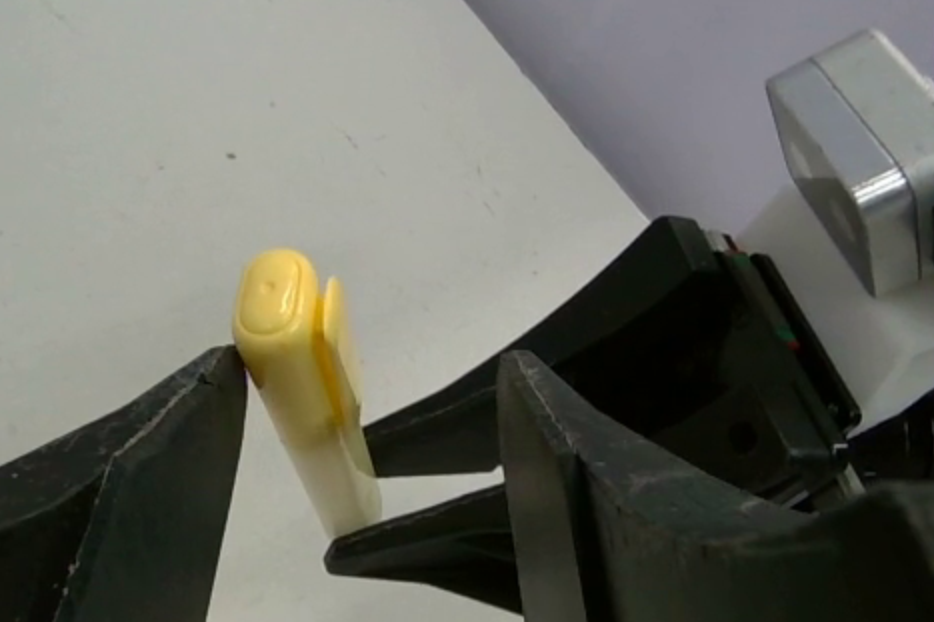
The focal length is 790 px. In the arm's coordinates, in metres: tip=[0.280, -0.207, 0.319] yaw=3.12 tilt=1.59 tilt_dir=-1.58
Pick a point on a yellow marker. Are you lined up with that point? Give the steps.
Yellow marker: pixel (295, 341)
Where the gripper would land if lowered straight down: (341, 397)
Error right in the picture ≈ -0.015 m
Error up in the picture ≈ 0.001 m
Picture right, in the arm's axes = (cos(yaw), sin(yaw)) = (cos(3.12), sin(3.12)) = (-1.000, 0.022)
Picture up, in the arm's axes = (-sin(yaw), cos(yaw)) = (-0.022, -1.000)
Move = error right × picture right + error up × picture up = -0.015 × (-1.000, 0.022) + 0.001 × (-0.022, -1.000) = (0.015, -0.001) m
Goal = tip + move = (0.280, -0.207) + (0.015, -0.001) = (0.295, -0.208) m
Length of the move = √(0.015² + (-0.001)²) = 0.015 m
Lined up (within 0.02 m)? 0.015 < 0.02, so yes
